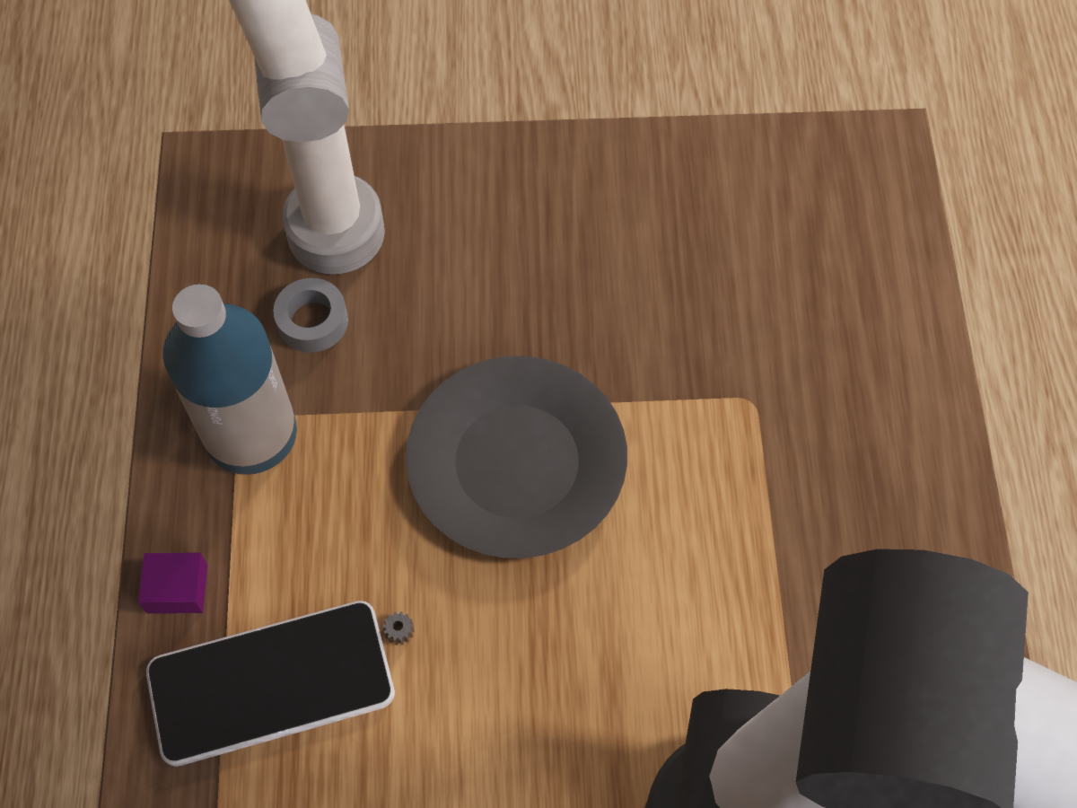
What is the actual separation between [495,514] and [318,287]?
221 mm

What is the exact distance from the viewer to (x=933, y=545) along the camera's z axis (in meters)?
1.018

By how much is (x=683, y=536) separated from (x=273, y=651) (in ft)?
0.949

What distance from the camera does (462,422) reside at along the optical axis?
41.42 inches

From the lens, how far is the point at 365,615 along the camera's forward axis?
0.987 m

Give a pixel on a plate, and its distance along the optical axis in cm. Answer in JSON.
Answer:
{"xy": [516, 457], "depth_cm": 104.2}

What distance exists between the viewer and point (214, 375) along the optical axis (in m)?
0.921

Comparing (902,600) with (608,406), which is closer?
(902,600)

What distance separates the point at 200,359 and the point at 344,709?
0.246 metres

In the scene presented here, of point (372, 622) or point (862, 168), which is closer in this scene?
point (372, 622)

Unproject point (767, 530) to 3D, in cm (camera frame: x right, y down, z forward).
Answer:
(15.9, 8.8, 102.2)

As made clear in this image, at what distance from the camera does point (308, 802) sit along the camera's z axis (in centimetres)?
94.1

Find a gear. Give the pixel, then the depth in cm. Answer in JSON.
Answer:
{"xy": [395, 623], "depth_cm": 98.5}

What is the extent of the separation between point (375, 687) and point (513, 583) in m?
0.117

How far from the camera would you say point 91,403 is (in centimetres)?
186.0

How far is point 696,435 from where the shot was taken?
105.4 cm

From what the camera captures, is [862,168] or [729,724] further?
[862,168]

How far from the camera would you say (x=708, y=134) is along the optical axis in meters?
1.173

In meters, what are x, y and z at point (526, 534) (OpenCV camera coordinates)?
(-0.008, 0.090, 1.009)
